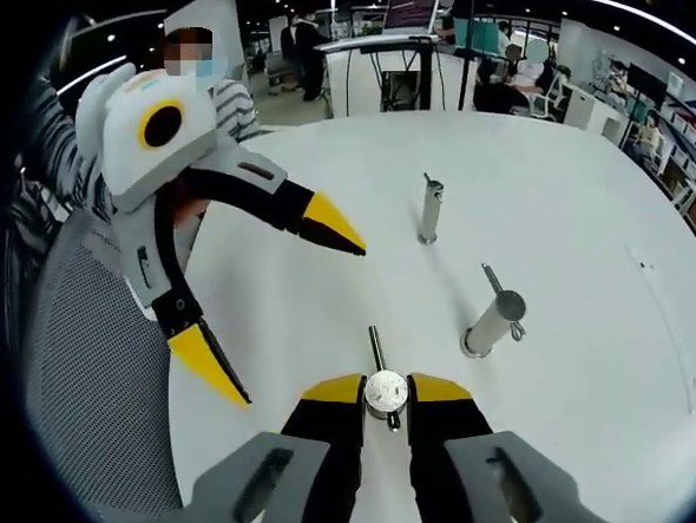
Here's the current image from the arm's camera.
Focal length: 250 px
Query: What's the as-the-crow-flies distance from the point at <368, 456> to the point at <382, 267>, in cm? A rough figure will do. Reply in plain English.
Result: A string stretched from the point at <368, 456> to the point at <382, 267> would measure 15 cm.
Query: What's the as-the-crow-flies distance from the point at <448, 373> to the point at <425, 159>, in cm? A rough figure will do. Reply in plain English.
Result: A string stretched from the point at <448, 373> to the point at <425, 159> would measure 28 cm.
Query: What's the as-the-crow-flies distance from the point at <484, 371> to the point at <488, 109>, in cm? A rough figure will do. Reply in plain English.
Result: A string stretched from the point at <484, 371> to the point at <488, 109> would measure 233 cm.
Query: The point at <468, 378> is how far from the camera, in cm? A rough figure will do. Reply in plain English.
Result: The point at <468, 378> lies at roughly 15 cm from the camera.
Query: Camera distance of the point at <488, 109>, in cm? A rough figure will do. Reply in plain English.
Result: The point at <488, 109> sits 162 cm from the camera.
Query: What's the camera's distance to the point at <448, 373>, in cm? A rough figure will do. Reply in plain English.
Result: Along the camera's viewing axis, the point at <448, 373> is 15 cm out.
